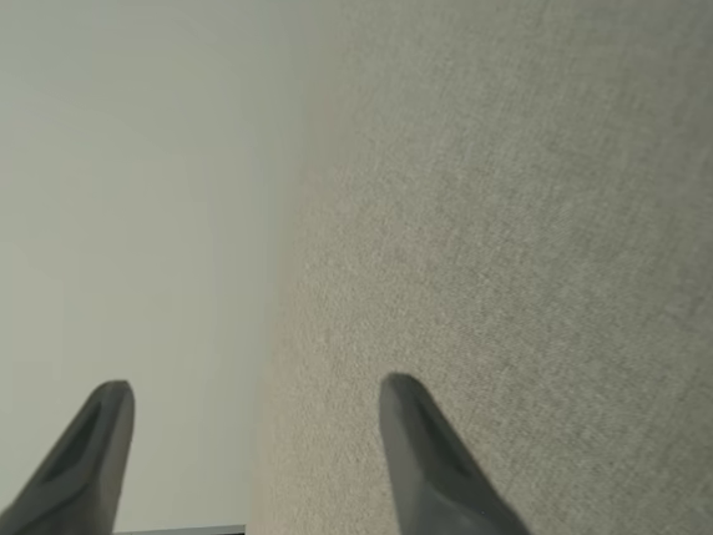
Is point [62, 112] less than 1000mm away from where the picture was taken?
Yes
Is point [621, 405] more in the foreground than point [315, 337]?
Yes
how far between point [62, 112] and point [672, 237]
698mm
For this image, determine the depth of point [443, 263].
223mm
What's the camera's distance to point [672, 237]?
143mm
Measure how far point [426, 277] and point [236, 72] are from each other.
573mm
